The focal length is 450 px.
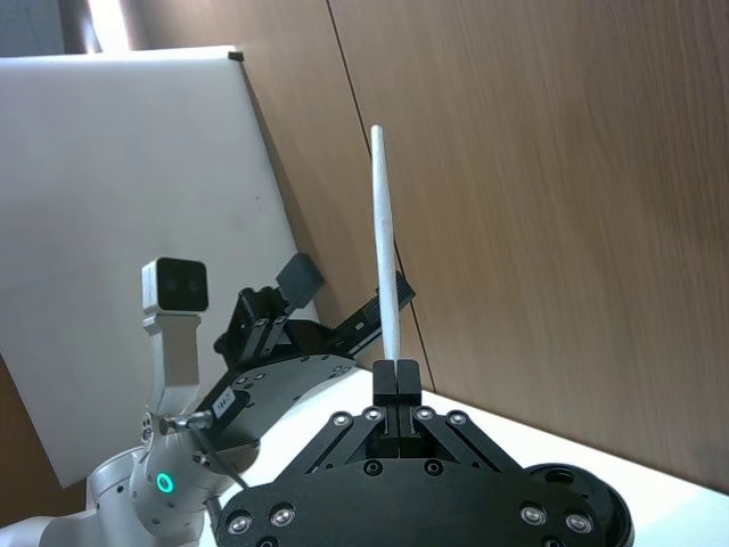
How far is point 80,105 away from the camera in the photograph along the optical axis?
72.2cm

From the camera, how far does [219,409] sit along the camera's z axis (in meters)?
0.277

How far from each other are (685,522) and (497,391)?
0.230m

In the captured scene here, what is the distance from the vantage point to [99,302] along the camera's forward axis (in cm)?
75.3

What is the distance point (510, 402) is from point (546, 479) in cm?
25.1

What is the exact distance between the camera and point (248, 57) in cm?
79.1

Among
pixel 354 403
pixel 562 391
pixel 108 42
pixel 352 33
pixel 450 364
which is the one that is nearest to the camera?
pixel 562 391

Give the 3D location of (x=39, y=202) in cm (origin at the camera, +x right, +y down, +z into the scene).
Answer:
(-51.1, -11.3, 70.3)

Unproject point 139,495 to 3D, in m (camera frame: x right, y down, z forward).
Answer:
(-0.155, 0.154, 0.309)

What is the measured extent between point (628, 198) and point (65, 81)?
0.811 meters

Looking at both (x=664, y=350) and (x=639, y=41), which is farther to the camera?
(x=664, y=350)

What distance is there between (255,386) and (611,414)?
36.1 cm

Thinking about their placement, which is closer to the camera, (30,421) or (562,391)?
(562,391)

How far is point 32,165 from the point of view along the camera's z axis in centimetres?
69.6

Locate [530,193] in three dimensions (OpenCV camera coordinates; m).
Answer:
(0.157, -0.076, 0.419)

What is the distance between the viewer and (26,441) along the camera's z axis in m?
0.737

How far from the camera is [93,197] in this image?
0.740 metres

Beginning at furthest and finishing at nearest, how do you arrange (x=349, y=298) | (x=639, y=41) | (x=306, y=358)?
(x=349, y=298), (x=639, y=41), (x=306, y=358)

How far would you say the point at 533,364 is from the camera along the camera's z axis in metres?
0.494

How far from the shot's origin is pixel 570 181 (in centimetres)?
38.2

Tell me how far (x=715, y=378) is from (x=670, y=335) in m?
0.043

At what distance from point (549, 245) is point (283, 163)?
21.80 inches
